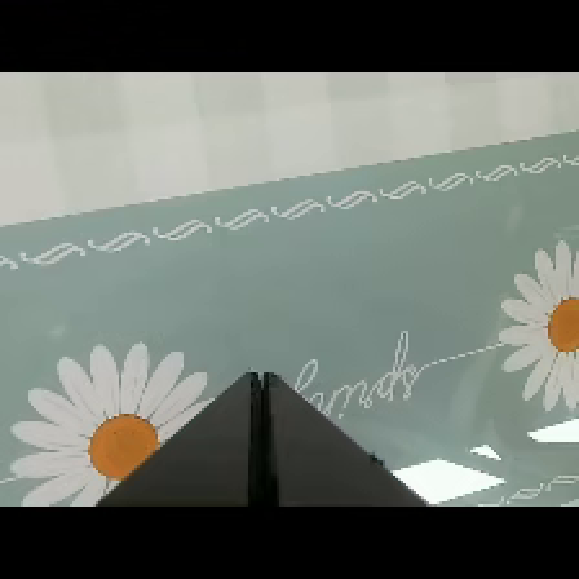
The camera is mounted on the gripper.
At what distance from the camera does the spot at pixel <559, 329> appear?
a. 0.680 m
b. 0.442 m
b
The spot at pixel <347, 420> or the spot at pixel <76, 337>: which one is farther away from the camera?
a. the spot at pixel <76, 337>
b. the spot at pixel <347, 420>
b
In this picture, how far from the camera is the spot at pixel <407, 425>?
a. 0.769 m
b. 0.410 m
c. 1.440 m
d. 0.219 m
b
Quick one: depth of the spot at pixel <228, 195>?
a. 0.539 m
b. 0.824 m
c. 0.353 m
c
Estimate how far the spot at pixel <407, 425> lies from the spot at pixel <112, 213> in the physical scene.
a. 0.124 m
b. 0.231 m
b
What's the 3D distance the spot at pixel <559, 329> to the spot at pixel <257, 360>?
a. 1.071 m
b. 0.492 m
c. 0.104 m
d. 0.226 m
d
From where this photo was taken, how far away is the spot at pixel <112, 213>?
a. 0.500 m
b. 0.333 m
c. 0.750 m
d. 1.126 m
b
